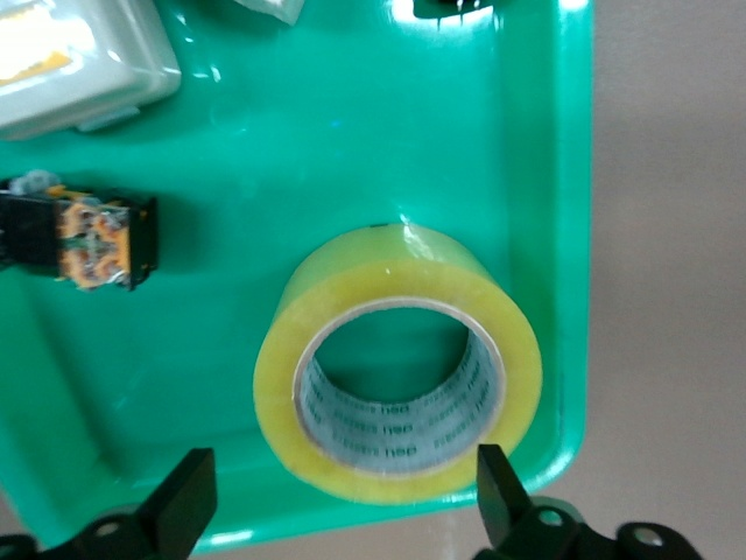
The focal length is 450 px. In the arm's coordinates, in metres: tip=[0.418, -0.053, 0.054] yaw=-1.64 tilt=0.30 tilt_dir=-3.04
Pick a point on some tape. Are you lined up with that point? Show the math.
Tape: pixel (361, 449)
Going straight down, the gripper lands at: (348, 363)
Gap right in the image ≈ 0.006 m
Gap up in the image ≈ -0.025 m
Image right, in the arm's axes = (cos(yaw), sin(yaw)) = (cos(-1.64), sin(-1.64)) = (-0.069, -0.998)
Image up, in the arm's axes = (-sin(yaw), cos(yaw)) = (0.998, -0.069)
Move = gap right · image right + gap up · image up = 0.006 · (-0.069, -0.998) + (-0.025) · (0.998, -0.069) = (-0.025, -0.004) m
Target = tip + move = (0.418, -0.053) + (-0.025, -0.004) = (0.393, -0.057) m
Distance to move = √((-0.025)² + (-0.004)²) = 0.025 m
Lined up (within 0.02 m)? 0.025 ≥ 0.02, so no
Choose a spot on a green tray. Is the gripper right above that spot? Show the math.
Green tray: pixel (361, 116)
Going straight down, the gripper lands at: (348, 363)
Gap right in the image ≈ 0.010 m
Gap up in the image ≈ 0.114 m
Image right, in the arm's axes = (cos(yaw), sin(yaw)) = (cos(-1.64), sin(-1.64)) = (-0.069, -0.998)
Image up, in the arm's axes = (-sin(yaw), cos(yaw)) = (0.998, -0.069)
Move = gap right · image right + gap up · image up = 0.010 · (-0.069, -0.998) + 0.114 · (0.998, -0.069) = (0.113, -0.018) m
Target = tip + move = (0.418, -0.053) + (0.113, -0.018) = (0.531, -0.071) m
Distance to move = √(0.113² + (-0.018)²) = 0.114 m
Lined up (within 0.02 m)? 0.114 ≥ 0.02, so no
